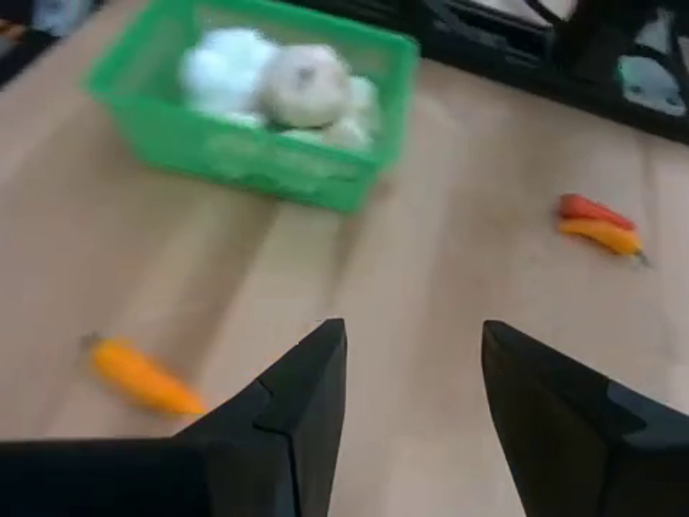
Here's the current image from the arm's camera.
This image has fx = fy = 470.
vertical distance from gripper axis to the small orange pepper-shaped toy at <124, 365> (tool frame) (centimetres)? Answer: On the wrist cam picture, the small orange pepper-shaped toy at <124, 365> is away from where the fingers aim, vertically, by 5.2 cm down.
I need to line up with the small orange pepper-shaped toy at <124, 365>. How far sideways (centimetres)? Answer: Relative to the jaws, the side-to-side position of the small orange pepper-shaped toy at <124, 365> is 11.3 cm to the left.
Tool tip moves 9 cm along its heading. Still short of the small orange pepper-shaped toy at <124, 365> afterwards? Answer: nope
